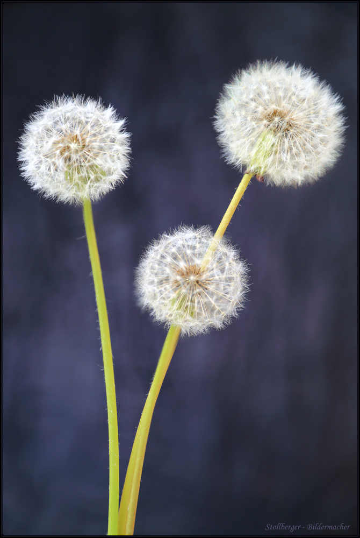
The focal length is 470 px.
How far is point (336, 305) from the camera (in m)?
0.229
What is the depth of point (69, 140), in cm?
15.7
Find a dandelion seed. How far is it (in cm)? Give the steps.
Location: (280, 124)
Opposite edges: (223, 93), (338, 155)
Span in the image = sqrt((338 - 223)^2 + (155 - 93)^2) = 131 px
Physical span ≈ 4.6 cm
Depth = focal length * physical span / span in the image = 470 * 4.6 / 131 = 16.5 cm
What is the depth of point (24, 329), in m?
0.223
